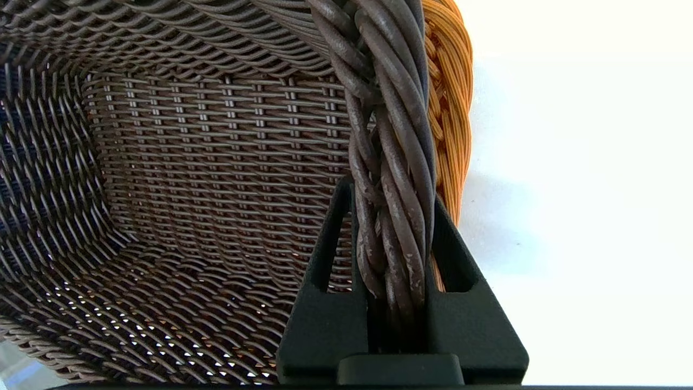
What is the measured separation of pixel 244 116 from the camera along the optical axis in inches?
9.14

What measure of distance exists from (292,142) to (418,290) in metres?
0.16

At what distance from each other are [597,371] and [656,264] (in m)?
0.09

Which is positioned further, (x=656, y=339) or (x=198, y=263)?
(x=198, y=263)

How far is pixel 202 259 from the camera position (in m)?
0.28

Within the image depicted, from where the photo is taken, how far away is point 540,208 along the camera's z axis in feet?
0.74

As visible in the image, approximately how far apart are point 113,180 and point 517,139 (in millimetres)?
313

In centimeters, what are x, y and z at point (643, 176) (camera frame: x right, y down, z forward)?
(16.9, -1.1, 19.8)

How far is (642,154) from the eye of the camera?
196 millimetres

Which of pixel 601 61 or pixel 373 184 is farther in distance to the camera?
pixel 601 61

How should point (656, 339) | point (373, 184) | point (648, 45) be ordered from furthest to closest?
point (656, 339), point (648, 45), point (373, 184)

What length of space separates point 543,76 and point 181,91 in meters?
0.24

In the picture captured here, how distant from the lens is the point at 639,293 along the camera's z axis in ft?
0.70

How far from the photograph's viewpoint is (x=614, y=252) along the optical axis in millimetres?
214

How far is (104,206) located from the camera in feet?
0.98

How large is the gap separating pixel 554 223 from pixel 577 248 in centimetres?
2.1

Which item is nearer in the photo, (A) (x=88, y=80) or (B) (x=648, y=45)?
(B) (x=648, y=45)

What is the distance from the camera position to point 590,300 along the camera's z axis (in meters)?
0.23

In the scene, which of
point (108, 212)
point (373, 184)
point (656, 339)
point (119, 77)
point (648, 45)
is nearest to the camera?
point (373, 184)

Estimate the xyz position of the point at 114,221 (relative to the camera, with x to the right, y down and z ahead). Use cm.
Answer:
(-20.3, 2.3, 30.2)

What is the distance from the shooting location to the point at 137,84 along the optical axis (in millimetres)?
254

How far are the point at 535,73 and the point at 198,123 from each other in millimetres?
223

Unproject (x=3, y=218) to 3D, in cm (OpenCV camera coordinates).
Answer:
(-23.9, 1.6, 24.3)
